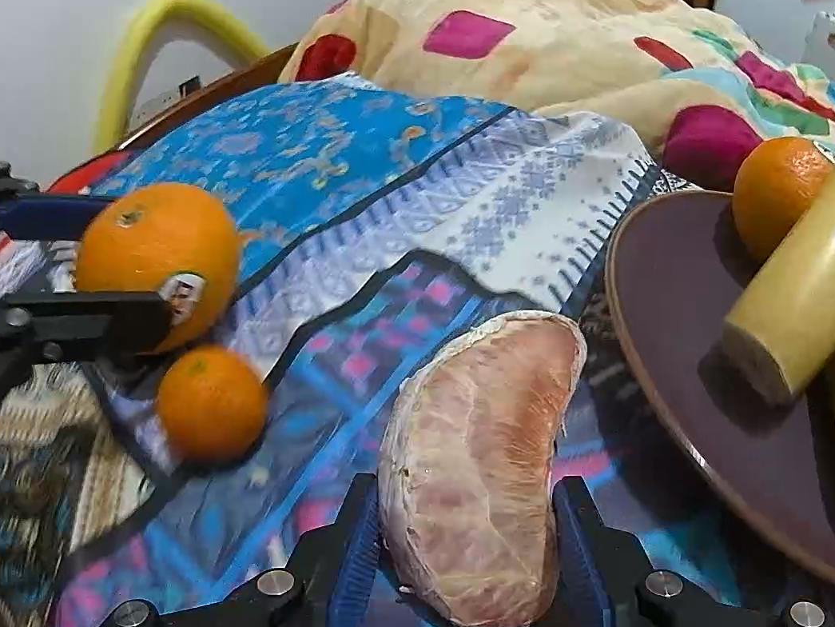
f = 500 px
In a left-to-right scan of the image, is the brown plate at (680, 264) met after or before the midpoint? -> After
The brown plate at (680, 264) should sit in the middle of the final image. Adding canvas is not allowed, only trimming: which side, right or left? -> Left
